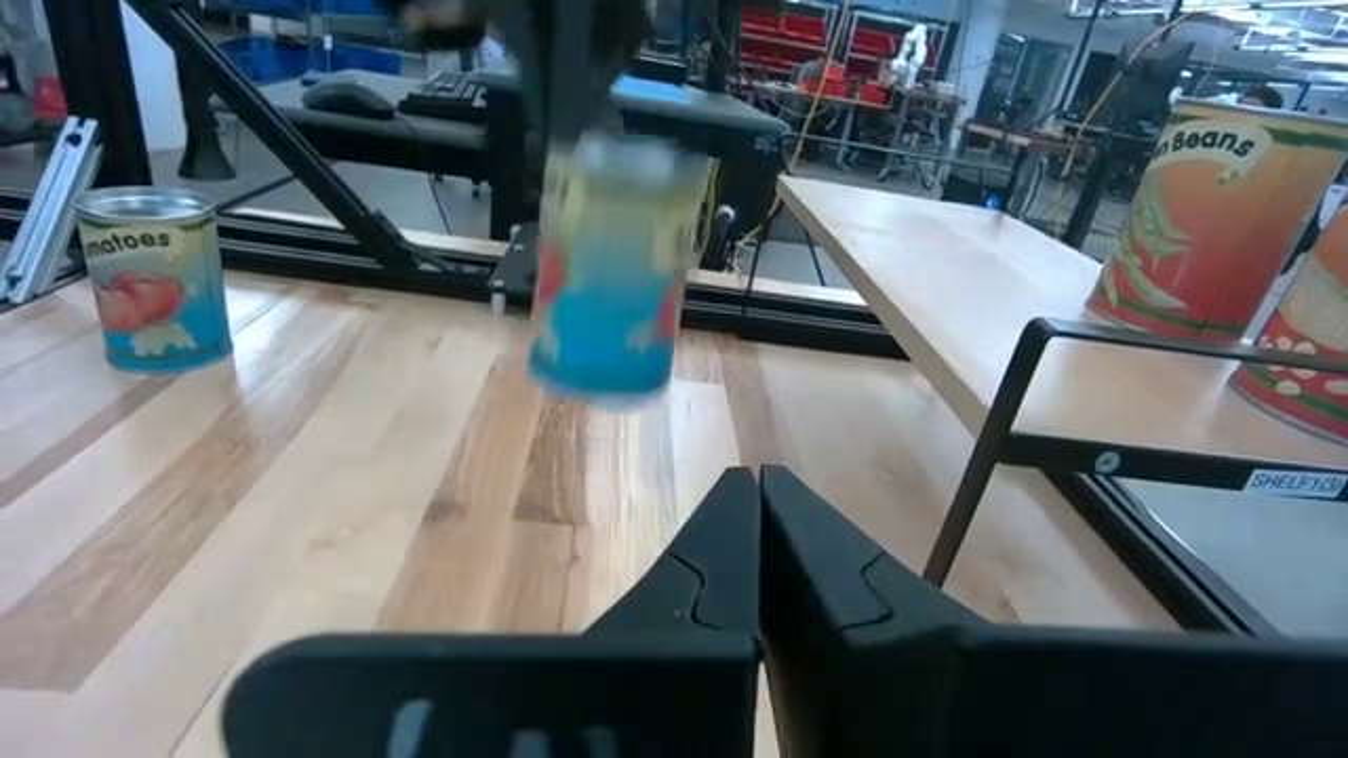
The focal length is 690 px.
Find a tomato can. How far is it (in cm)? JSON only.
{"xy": [1298, 392], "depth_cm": 23.9}
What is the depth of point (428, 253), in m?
0.608
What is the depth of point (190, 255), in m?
0.410
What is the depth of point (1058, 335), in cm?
18.9
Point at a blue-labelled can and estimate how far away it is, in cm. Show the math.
Position in the image: (624, 186)
Opposite edges: (539, 254), (685, 279)
Size in pixels = √((685 - 539)² + (279 - 254)²) = 148 px
Actual size ≈ 5.8 cm
Distance = focal length · actual size / size in pixels = 690 · 5.8 / 148 = 27.0 cm
